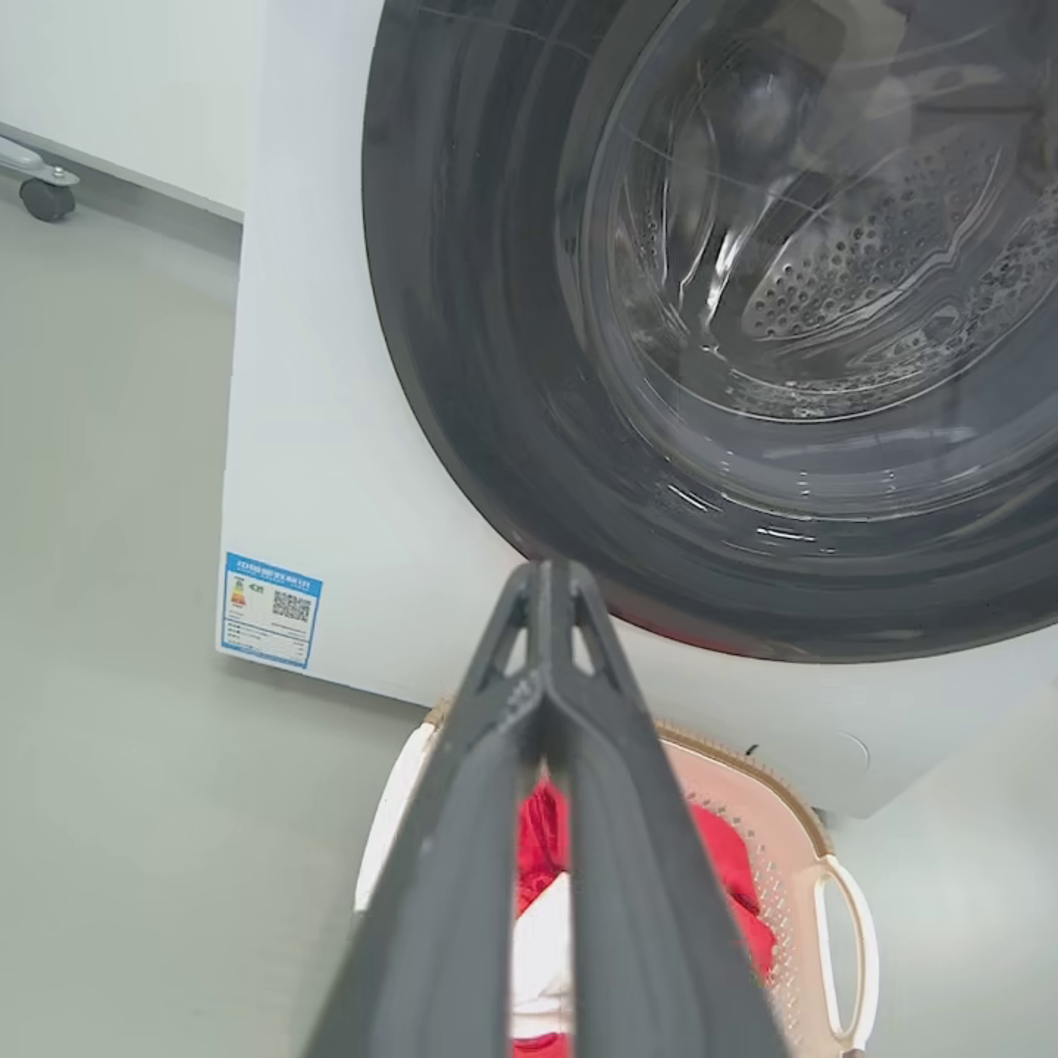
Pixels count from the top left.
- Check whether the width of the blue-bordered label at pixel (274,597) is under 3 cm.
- No
